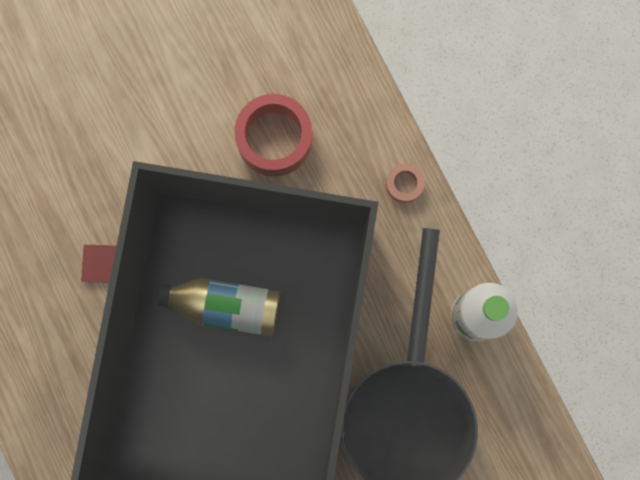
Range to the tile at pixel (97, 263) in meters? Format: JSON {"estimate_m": 1.40}
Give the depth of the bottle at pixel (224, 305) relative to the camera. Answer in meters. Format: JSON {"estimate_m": 1.34}
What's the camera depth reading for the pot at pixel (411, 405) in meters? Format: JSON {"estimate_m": 1.39}
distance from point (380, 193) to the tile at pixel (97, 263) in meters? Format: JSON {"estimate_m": 0.39}
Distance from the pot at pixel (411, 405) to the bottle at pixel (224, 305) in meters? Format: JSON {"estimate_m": 0.28}
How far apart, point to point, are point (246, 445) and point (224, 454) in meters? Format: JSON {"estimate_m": 0.03}
